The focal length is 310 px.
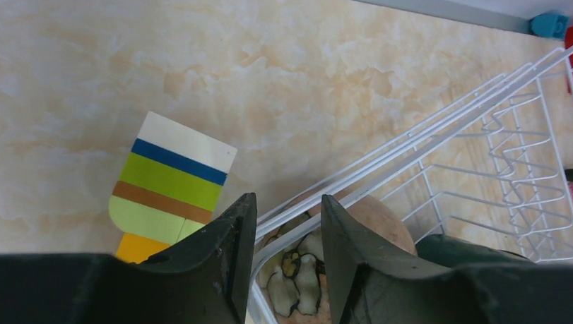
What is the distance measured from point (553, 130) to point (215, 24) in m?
0.498

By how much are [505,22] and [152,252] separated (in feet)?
1.632

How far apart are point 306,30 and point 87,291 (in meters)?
0.283

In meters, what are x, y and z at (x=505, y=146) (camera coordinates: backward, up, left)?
(-0.398, 0.020, -0.288)

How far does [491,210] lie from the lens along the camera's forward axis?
1.263 feet

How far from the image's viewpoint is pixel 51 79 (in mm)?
200

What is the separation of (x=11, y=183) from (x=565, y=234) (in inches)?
26.01

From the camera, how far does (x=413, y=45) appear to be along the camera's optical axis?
1.086 ft

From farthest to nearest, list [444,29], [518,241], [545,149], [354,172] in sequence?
[545,149] > [518,241] > [444,29] > [354,172]

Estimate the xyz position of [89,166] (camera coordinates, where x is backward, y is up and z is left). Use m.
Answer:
(-0.208, -0.003, 0.136)

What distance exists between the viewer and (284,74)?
268 millimetres

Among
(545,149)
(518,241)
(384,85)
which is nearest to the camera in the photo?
(384,85)

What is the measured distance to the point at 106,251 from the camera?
21.1 centimetres

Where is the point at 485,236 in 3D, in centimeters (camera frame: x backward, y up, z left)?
(-37.9, -9.4, -24.9)

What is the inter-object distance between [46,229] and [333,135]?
232 millimetres

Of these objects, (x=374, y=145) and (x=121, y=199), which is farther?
(x=374, y=145)

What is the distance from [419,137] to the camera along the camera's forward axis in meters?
0.323

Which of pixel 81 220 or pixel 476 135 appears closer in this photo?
pixel 81 220

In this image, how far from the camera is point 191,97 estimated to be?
236mm

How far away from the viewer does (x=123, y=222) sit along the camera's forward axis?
18.9cm

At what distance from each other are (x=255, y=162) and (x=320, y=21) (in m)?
0.146

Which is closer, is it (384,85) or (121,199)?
(121,199)

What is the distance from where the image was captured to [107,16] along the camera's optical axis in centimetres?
21.3
